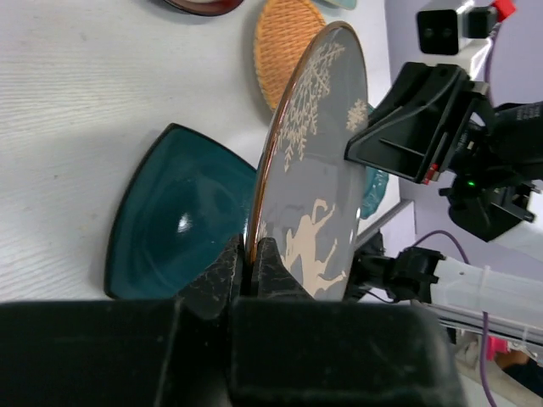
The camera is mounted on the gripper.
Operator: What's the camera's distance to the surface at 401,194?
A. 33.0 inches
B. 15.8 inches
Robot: A
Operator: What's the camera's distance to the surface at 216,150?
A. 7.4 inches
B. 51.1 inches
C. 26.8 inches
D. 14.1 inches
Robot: D
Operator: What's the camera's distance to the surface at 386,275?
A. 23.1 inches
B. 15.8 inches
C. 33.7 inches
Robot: A
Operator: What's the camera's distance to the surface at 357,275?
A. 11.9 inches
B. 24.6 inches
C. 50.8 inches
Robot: B
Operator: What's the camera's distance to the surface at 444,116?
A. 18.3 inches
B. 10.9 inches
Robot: B
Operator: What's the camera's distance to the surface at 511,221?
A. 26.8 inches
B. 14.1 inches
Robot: B
